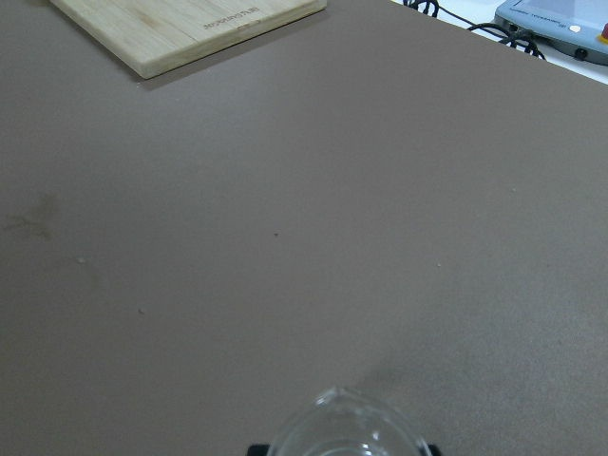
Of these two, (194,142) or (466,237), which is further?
(194,142)

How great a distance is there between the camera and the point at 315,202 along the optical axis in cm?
31.1

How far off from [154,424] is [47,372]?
0.07 meters

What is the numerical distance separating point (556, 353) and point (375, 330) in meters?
0.10

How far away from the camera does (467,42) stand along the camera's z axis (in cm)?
46.5

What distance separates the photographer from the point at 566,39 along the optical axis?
0.62 metres

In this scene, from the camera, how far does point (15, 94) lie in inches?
16.04

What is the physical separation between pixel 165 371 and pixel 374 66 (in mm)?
342

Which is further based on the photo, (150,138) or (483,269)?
(150,138)

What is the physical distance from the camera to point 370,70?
0.43 meters

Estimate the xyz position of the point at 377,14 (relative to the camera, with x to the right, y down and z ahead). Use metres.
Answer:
(0.084, -0.246, 0.511)

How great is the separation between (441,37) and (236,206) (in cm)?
31.6

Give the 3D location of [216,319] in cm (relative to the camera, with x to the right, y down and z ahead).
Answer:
(-5.1, 5.3, 25.0)

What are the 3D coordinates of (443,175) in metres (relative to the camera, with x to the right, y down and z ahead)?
(0.103, -0.038, 0.328)

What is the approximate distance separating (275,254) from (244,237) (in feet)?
0.08

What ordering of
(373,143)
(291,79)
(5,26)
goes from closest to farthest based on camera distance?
(373,143), (291,79), (5,26)

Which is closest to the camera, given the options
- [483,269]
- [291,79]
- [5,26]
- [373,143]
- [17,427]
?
[17,427]

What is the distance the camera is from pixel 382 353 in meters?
0.24

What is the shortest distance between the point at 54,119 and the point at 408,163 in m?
0.30

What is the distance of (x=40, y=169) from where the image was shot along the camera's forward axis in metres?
0.34

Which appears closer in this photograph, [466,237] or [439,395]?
[439,395]

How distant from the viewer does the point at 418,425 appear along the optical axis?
21.2cm

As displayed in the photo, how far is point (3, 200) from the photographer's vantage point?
31.5 cm
